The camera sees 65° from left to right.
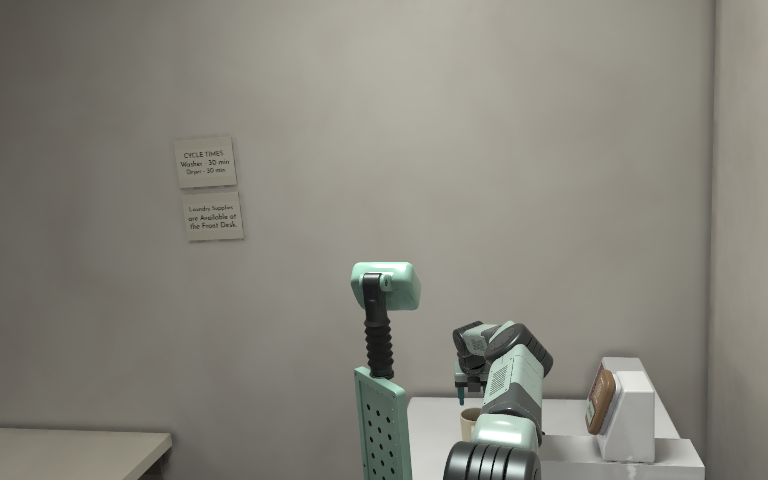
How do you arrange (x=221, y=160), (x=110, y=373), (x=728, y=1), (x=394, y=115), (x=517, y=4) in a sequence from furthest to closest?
(x=110, y=373), (x=221, y=160), (x=394, y=115), (x=517, y=4), (x=728, y=1)

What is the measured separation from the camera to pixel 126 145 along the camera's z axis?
2.009 meters

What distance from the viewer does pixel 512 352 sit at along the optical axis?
3.538 ft

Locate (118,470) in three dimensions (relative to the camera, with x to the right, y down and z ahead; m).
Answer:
(-0.868, 0.753, 1.974)

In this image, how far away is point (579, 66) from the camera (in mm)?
1679

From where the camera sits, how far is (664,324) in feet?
5.822

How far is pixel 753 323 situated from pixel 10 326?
2.417 meters

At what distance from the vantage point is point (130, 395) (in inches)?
87.07

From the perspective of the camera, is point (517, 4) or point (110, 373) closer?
point (517, 4)

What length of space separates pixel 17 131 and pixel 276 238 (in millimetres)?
991

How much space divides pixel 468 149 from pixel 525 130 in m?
0.171

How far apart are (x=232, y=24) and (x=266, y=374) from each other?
1148mm

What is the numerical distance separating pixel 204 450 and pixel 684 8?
2.085 metres

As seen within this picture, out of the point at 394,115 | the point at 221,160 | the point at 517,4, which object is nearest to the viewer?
the point at 517,4

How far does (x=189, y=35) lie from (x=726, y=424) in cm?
192.7

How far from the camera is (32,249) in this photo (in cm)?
216.9

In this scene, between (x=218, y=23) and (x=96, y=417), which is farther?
(x=96, y=417)

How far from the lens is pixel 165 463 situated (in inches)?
88.27

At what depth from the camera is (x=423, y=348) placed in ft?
6.374

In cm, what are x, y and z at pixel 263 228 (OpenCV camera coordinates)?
(-39.3, -3.8, 197.0)

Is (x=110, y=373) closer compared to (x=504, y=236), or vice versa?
(x=504, y=236)

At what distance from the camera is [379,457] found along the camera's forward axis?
0.848m

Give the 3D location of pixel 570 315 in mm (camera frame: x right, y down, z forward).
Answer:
(563, 228, 1825)
